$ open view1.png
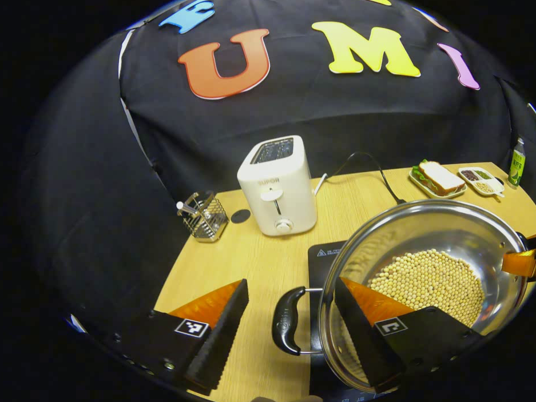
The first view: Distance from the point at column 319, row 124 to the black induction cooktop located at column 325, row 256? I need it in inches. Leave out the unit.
17.1
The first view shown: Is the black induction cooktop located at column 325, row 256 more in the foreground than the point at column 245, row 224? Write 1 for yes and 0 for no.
1
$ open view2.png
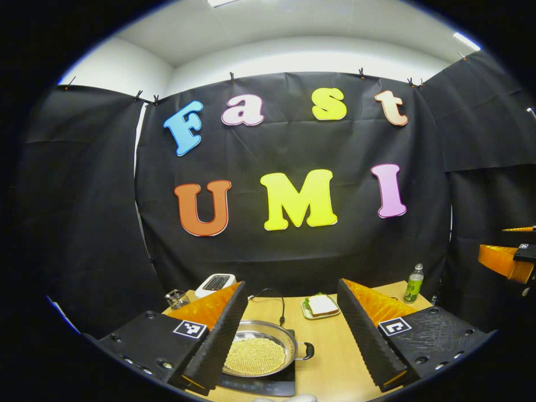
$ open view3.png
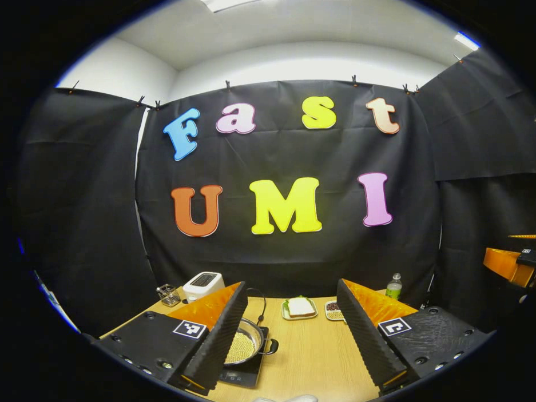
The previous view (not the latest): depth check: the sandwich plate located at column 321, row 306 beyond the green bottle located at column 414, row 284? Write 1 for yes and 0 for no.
1
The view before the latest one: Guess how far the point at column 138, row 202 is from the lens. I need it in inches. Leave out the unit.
34.0
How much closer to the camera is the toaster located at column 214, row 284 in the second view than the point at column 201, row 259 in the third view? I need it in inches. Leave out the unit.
10.2
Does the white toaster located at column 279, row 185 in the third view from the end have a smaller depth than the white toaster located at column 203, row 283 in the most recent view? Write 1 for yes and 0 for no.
1
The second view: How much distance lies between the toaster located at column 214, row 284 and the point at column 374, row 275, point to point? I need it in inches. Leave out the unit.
30.4
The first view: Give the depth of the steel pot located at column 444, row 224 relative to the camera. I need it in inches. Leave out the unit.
5.8
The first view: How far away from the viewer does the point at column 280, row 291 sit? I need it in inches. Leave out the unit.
9.9
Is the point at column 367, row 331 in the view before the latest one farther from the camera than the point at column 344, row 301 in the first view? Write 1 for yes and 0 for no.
0
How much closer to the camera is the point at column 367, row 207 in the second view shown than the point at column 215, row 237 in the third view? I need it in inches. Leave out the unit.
5.3
